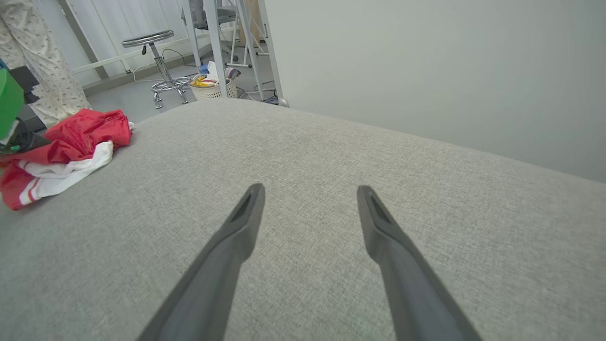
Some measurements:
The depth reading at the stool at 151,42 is 139 cm.
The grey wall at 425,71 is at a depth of 42 cm.
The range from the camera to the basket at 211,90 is 136 cm.
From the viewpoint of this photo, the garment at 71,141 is 31 cm away.
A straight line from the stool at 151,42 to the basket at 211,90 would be 50 cm long.
